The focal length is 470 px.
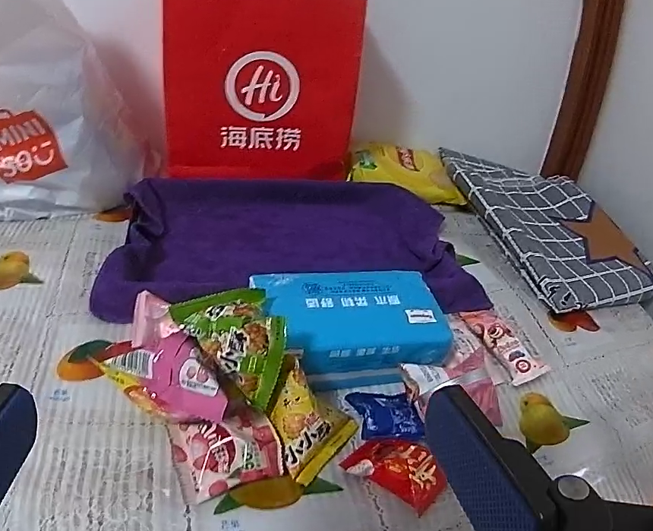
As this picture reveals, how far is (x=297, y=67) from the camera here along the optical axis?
1.641 feet

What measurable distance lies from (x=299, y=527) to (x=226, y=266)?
0.28 metres

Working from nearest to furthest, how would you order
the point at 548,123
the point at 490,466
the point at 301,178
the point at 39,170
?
the point at 490,466
the point at 39,170
the point at 301,178
the point at 548,123

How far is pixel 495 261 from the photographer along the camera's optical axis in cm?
56.9

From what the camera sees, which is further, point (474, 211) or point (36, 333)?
point (474, 211)

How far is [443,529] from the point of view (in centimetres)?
27.9

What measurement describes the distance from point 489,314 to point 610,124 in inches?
19.61

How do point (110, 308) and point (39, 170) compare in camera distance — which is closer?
point (110, 308)

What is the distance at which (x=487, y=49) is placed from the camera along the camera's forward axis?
657 millimetres

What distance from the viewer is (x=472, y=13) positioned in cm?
61.3

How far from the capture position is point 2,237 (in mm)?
453

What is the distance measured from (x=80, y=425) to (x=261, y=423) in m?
0.14

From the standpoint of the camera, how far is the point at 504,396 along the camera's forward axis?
1.282 ft

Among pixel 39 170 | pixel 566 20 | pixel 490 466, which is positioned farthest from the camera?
pixel 566 20

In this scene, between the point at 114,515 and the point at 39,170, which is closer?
the point at 114,515

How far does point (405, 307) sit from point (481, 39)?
0.50m

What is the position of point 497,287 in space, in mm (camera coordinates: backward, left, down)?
(-515, -199, 25)

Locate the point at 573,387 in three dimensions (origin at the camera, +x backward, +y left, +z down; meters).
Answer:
(-0.409, -0.251, 0.118)

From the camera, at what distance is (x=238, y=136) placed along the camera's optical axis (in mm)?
536

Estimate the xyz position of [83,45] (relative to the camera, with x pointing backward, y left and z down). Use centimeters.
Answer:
(-41.1, 25.1, -23.9)

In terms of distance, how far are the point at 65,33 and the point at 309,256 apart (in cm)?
35.7

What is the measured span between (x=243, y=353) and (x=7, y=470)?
0.684ft

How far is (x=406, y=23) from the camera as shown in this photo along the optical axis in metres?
0.60
